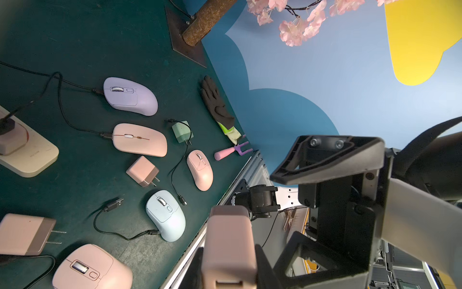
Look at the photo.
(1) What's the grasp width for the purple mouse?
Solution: 2.4 inches
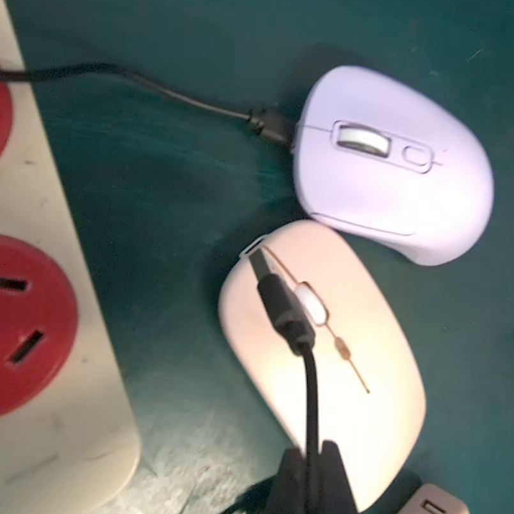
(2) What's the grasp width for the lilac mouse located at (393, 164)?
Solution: 2.2 inches
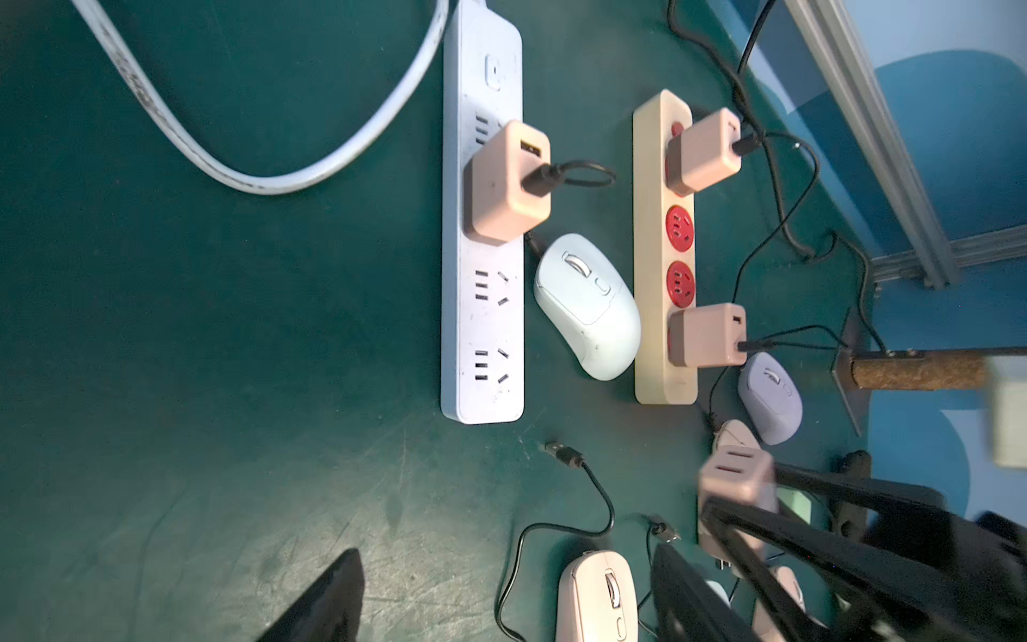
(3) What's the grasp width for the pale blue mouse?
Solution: 2.2 inches
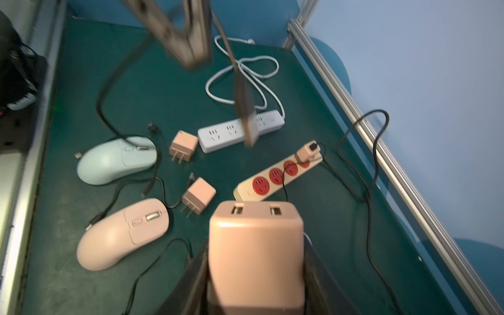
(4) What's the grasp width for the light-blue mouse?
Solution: 2.5 inches
